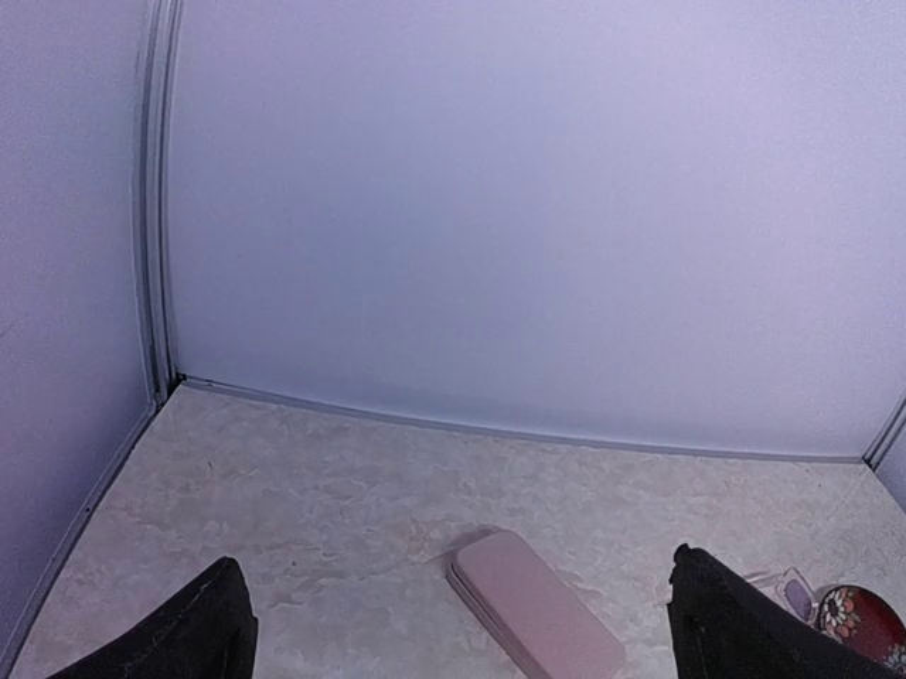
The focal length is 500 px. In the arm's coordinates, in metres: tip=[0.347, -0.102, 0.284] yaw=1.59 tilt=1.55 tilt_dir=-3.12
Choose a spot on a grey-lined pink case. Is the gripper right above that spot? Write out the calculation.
Grey-lined pink case: at (530, 611)
Spot straight below the gripper: below the picture
Offset right in the picture: about 0.113 m
Offset up in the picture: about 0.159 m
Picture right, in the arm's axes = (cos(yaw), sin(yaw)) = (cos(1.59), sin(1.59)) = (-0.019, 1.000)
Picture up, in the arm's axes = (-sin(yaw), cos(yaw)) = (-1.000, -0.019)
Move = offset right * picture right + offset up * picture up = 0.113 * (-0.019, 1.000) + 0.159 * (-1.000, -0.019) = (-0.161, 0.110) m
Target = tip + move = (0.347, -0.102) + (-0.161, 0.110) = (0.186, 0.008) m
Length of the move = sqrt((-0.161)^2 + 0.110^2) = 0.195 m
Lined up (within 0.02 m)? 0.195 >= 0.02, so no
